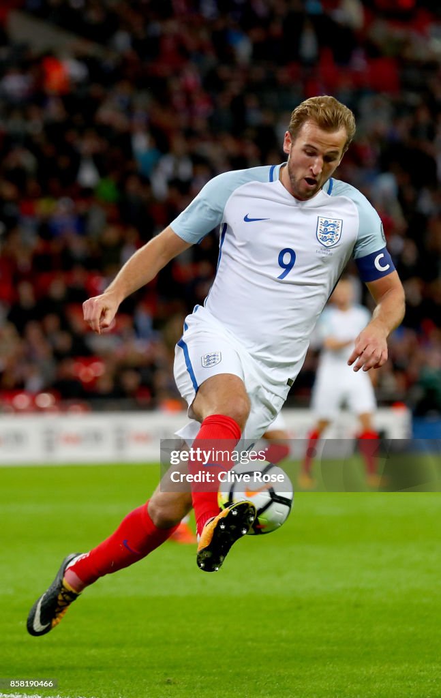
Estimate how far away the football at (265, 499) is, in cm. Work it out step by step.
Opposite edges: (255, 459), (255, 535)
Real size: about 26.7 cm
Size in pixels = 535 - 459 = 76 px
Focal length: about 2280 px
Distance from the camera = focal length * real size / size in pixels = 2280 * 26.7 / 76 = 801.0 cm
